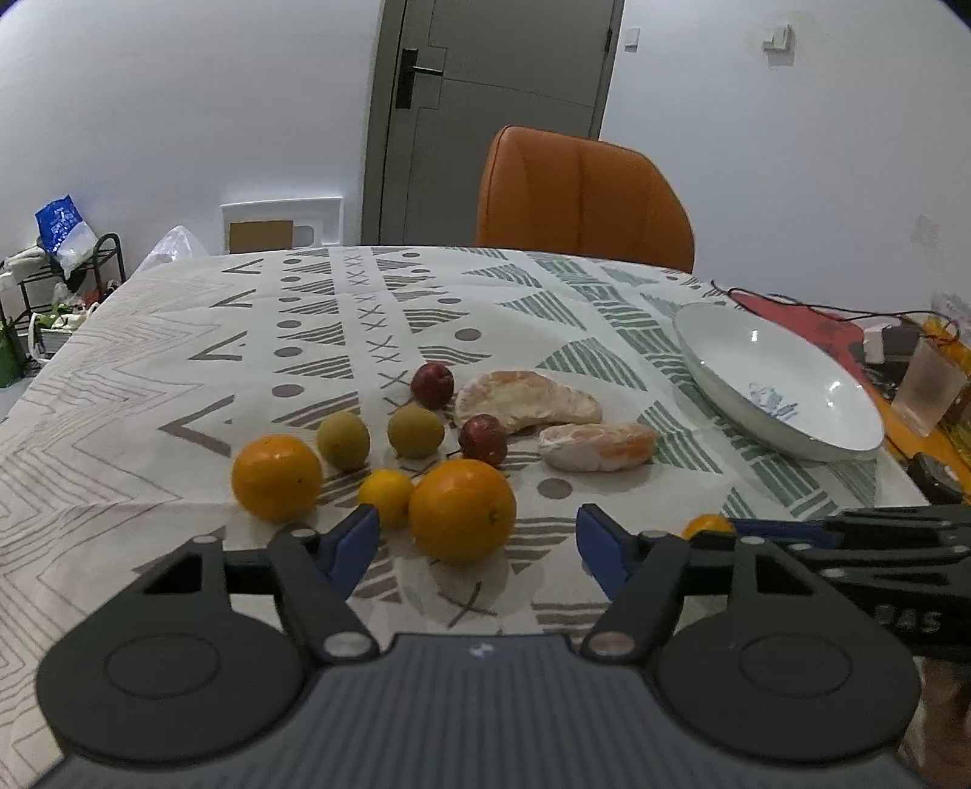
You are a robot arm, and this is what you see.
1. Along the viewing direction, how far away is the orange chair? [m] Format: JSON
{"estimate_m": 0.772}
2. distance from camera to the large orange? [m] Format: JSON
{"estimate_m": 0.160}
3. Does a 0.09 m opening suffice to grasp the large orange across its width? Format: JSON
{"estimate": true}
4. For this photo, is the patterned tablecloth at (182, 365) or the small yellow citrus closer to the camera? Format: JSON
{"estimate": "small yellow citrus"}
